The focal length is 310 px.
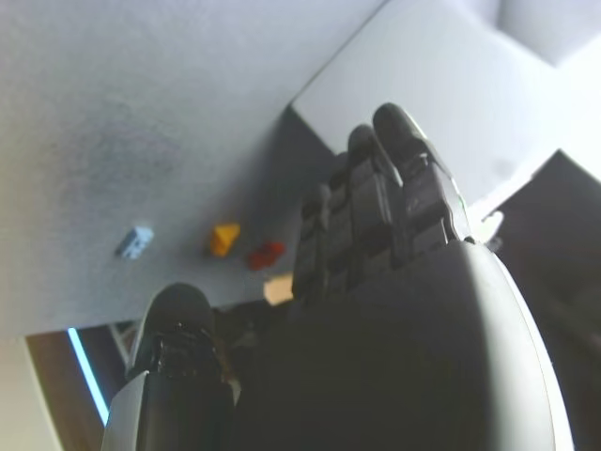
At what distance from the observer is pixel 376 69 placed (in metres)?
0.242

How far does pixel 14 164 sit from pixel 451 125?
0.277 m

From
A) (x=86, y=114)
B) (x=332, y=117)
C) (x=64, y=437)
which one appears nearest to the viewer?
(x=86, y=114)

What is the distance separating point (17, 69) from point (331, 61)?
0.205 m

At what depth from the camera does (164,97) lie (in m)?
0.203

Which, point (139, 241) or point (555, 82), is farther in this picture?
point (139, 241)

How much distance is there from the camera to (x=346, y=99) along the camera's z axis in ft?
0.817

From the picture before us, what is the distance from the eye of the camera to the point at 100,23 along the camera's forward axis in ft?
0.501

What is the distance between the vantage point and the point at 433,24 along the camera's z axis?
23.0cm

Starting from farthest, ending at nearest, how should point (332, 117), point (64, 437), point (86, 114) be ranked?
point (64, 437) → point (332, 117) → point (86, 114)

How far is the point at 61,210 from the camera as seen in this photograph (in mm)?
222

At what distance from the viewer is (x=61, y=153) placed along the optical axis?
0.625 ft

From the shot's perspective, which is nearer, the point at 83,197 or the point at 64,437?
the point at 83,197

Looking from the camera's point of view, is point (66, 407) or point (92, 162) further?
point (66, 407)

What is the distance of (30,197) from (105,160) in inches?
2.06

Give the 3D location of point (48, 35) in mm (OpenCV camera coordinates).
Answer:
(-132, -99, 144)

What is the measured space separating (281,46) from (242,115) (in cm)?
5.9

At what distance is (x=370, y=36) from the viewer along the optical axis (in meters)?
0.248

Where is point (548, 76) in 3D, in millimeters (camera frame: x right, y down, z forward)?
(147, -106, 196)

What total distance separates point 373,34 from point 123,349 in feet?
2.238

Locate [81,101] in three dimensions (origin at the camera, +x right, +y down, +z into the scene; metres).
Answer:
(-0.138, -0.080, 0.175)

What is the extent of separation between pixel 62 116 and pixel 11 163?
42mm

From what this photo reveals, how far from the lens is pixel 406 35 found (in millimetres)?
237
